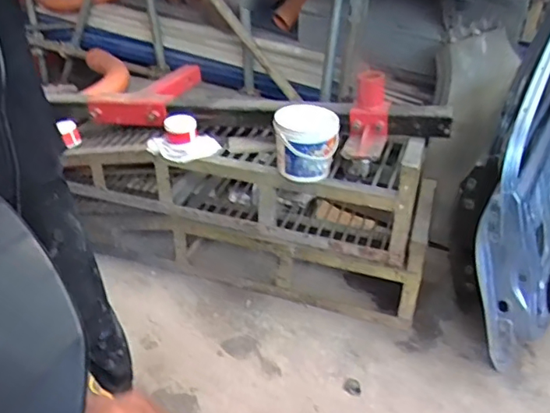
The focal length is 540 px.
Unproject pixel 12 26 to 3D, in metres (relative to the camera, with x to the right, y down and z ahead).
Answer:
(-0.478, -0.328, 0.977)

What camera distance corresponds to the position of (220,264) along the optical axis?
2025 mm

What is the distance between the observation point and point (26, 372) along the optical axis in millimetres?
324

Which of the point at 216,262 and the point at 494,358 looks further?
the point at 216,262

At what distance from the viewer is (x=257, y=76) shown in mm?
2440

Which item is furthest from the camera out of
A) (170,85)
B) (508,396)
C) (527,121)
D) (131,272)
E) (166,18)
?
(166,18)

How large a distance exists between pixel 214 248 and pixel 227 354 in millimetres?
423

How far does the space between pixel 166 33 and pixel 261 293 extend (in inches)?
55.15

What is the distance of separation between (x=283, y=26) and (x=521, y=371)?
1687 millimetres

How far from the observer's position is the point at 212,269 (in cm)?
201.8

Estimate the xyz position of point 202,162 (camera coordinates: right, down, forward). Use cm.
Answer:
(-24.1, -14.6, 177.8)

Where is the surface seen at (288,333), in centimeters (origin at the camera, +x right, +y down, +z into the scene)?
(4.6, 43.1, 183.1)

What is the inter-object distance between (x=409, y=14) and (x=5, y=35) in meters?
1.49

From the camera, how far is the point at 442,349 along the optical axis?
6.099 ft

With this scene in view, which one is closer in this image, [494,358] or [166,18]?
[494,358]

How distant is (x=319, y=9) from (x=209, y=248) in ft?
3.66

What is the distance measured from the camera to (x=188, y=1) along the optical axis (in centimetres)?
254.5

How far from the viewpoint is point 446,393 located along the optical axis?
164.0 cm

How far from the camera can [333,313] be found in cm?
189.9

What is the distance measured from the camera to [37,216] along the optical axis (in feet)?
3.70

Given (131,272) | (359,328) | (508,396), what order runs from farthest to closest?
(131,272) → (359,328) → (508,396)

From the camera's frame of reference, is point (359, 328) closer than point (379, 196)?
No

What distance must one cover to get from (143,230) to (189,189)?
0.866ft
